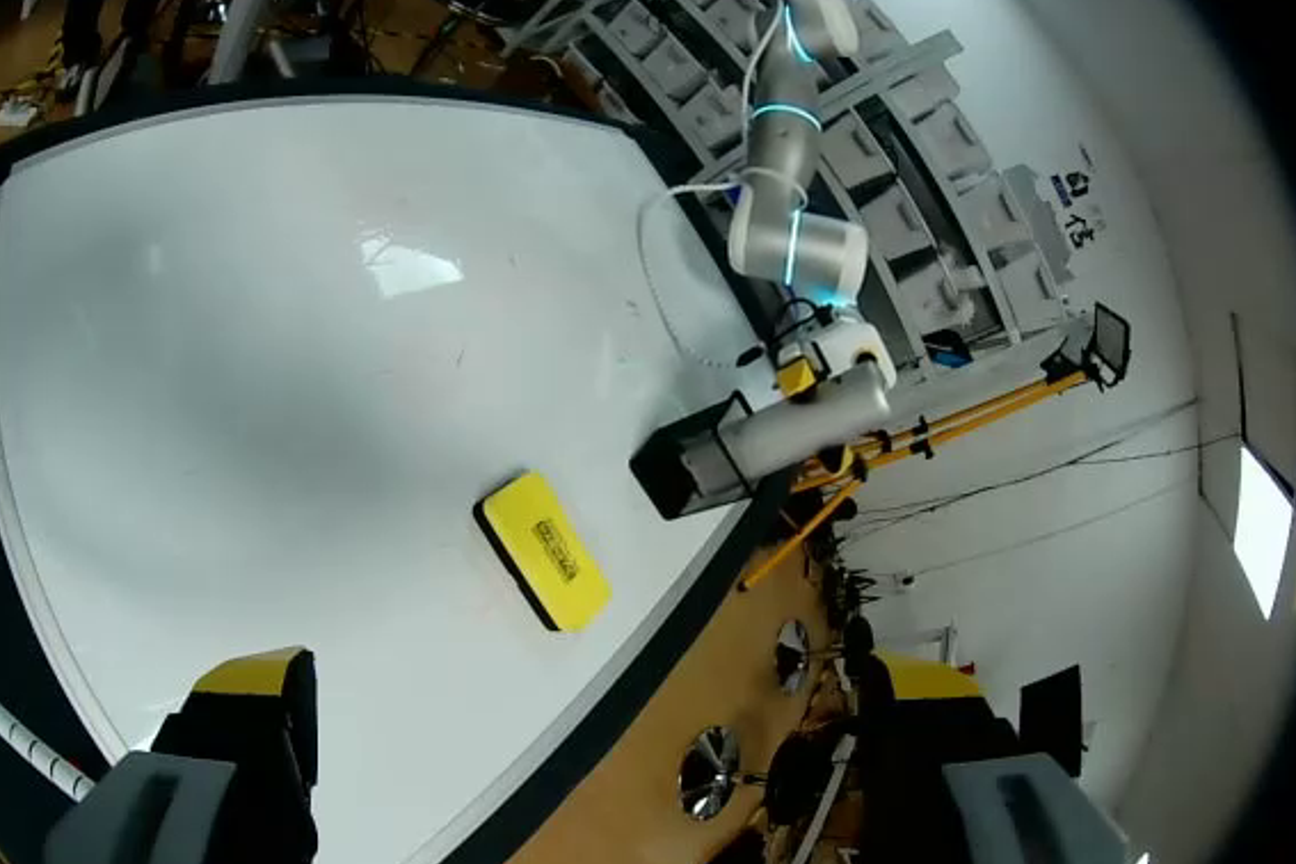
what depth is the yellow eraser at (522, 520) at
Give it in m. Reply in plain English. In this image, the depth of the yellow eraser at (522, 520) is roughly 0.312 m.
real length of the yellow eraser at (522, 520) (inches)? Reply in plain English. The estimate for the length of the yellow eraser at (522, 520) is 4.3 in.
